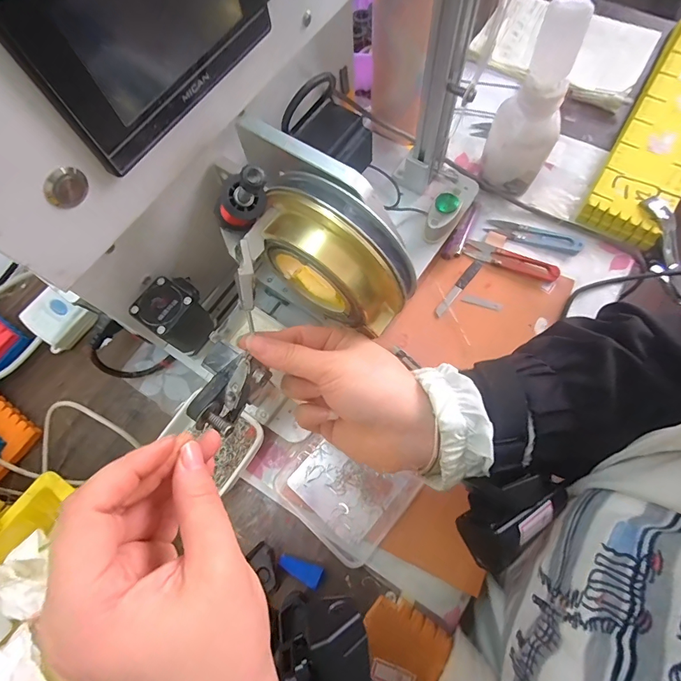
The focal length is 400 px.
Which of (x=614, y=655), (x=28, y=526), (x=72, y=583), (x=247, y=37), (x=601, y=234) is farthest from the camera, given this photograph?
(x=601, y=234)

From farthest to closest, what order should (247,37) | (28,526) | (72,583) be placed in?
(28,526), (247,37), (72,583)

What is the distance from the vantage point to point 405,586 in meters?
0.343

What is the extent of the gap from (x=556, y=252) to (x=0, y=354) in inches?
24.04

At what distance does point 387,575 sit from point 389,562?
0.010m

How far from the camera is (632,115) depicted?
46.1cm

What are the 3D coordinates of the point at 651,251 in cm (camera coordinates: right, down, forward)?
(33.6, -9.6, 42.9)

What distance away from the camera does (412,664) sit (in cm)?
31.4

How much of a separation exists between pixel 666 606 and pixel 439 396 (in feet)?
0.437

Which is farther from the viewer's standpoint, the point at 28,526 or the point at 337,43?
the point at 337,43

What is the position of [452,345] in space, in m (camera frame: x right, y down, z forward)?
(0.115, 0.005, 0.407)

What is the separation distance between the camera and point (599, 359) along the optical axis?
24.3cm

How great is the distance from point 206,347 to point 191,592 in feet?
0.788

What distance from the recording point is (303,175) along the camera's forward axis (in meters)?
0.241

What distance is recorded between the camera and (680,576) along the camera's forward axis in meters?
0.171

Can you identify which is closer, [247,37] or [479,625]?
[247,37]

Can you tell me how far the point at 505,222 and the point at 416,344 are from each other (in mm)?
179

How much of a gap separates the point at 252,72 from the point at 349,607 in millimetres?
331

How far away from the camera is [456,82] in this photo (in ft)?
1.113

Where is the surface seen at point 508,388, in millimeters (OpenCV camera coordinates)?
(103, 29, 244)

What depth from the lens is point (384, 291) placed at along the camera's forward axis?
10.41 inches

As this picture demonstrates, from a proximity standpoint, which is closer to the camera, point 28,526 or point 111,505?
point 111,505

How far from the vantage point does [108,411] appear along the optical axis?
42.2cm
